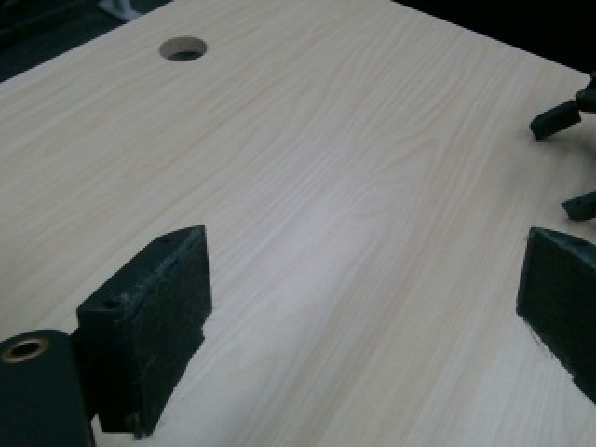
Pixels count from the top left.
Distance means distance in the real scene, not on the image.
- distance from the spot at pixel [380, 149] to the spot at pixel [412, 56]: 0.160 m
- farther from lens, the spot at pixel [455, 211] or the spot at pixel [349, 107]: The spot at pixel [349, 107]
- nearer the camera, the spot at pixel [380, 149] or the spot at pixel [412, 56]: The spot at pixel [380, 149]
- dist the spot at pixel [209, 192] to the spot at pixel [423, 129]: 0.206 m
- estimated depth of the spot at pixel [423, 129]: 0.376 m
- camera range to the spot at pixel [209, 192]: 0.322 m
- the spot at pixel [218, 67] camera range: 0.420 m
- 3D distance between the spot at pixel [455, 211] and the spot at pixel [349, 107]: 0.148 m
